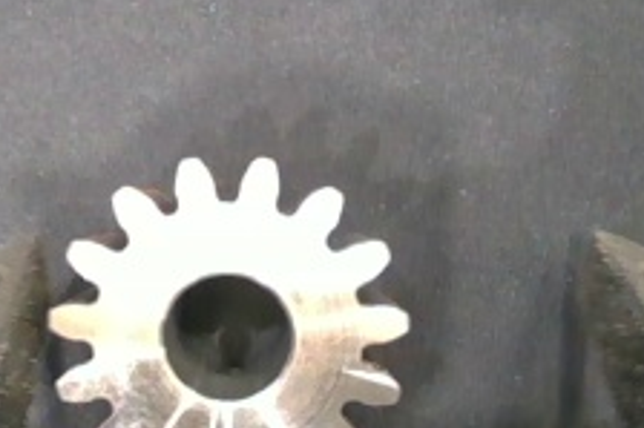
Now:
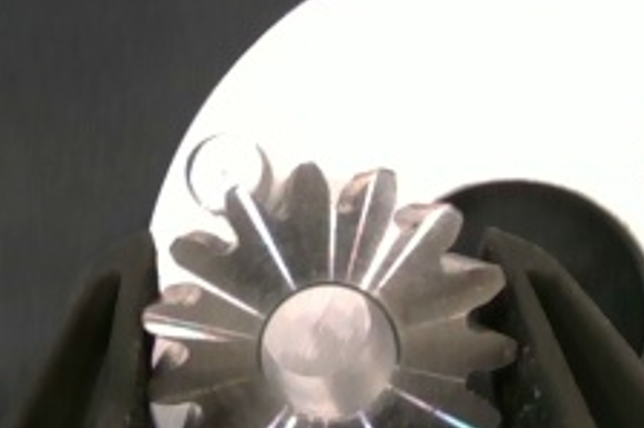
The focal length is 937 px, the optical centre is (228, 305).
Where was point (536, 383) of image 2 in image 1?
on the gripper
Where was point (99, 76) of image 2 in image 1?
out of view
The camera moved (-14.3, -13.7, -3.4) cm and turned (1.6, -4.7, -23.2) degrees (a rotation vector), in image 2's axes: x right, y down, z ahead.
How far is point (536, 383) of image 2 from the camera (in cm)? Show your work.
In image 1: it moves with the camera, so can't triangulate
Depth: about 9.7 cm
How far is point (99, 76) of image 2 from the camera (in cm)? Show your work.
In image 1: out of view, so can't triangulate
Depth: about 18.4 cm
